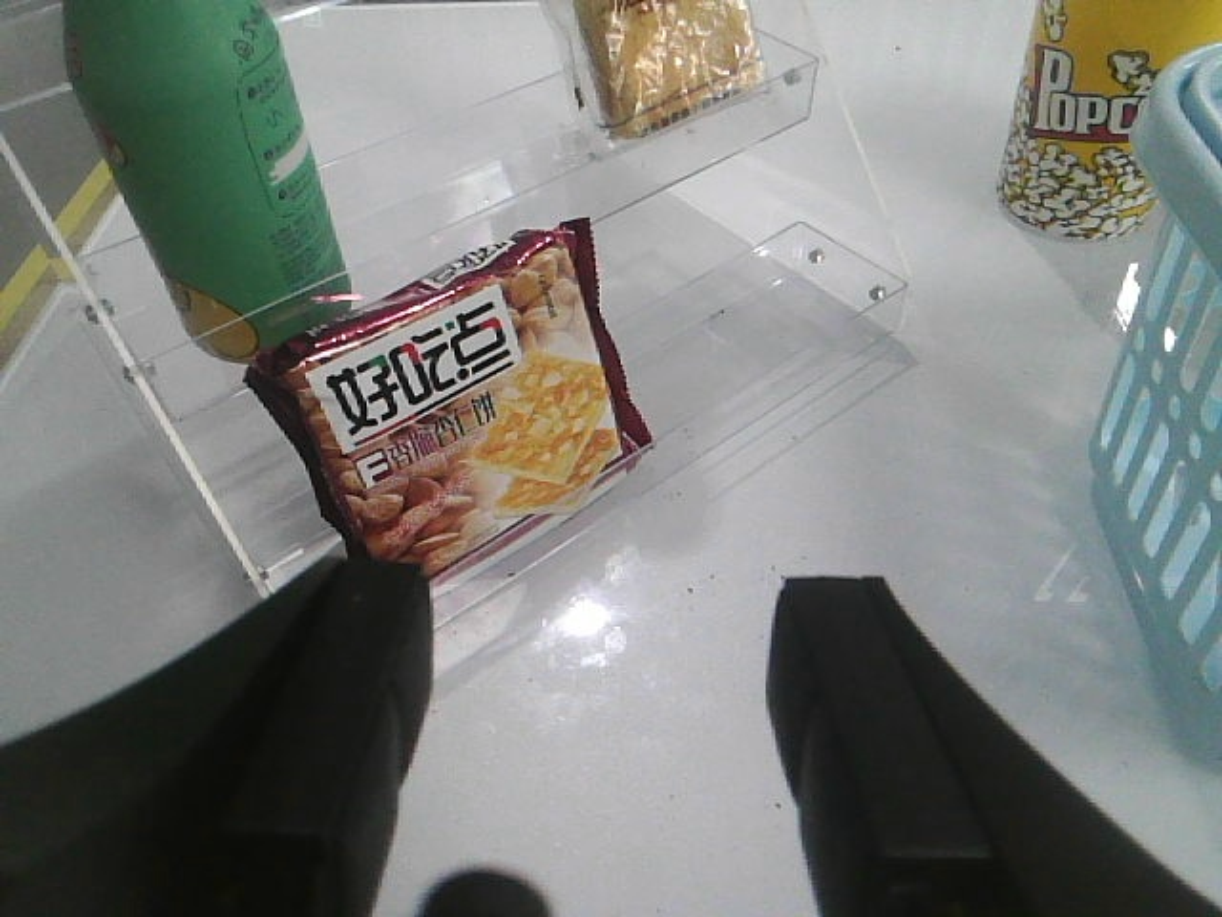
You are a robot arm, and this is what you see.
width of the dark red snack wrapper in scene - 5.3 inches
